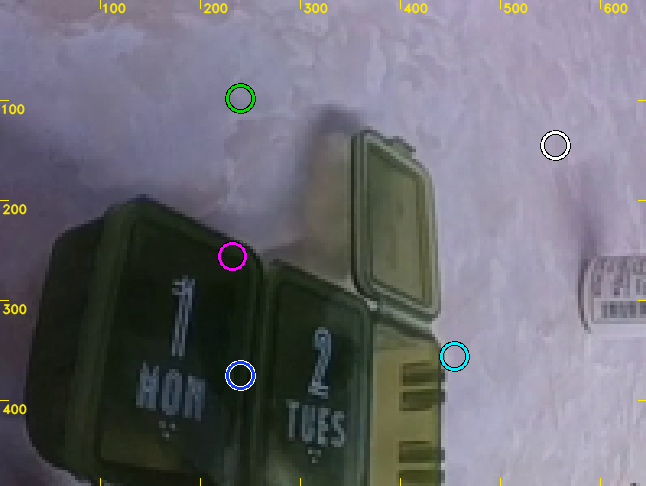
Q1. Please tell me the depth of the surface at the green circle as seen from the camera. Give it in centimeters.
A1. approx. 14.2cm

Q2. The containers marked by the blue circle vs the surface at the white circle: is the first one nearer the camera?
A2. yes

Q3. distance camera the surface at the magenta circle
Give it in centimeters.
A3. approx. 10.4cm

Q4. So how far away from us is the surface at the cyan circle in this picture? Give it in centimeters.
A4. approx. 19.4cm

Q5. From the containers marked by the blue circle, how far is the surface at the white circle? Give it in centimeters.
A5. approx. 19.5cm

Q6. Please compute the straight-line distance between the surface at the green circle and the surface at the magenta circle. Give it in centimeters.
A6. approx. 5.0cm

